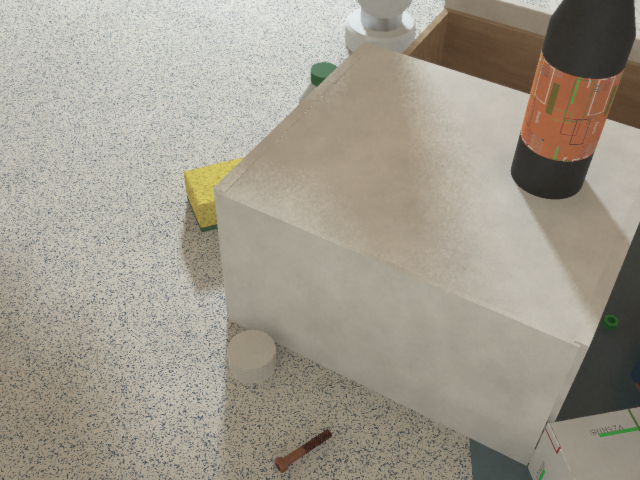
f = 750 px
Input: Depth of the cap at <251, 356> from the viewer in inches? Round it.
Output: 26 inches
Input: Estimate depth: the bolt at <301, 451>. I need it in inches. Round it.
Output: 24 inches
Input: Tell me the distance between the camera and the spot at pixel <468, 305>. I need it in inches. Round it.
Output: 21 inches
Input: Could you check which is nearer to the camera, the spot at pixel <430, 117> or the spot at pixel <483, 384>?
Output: the spot at pixel <483, 384>
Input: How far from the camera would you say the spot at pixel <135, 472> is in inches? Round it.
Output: 24 inches
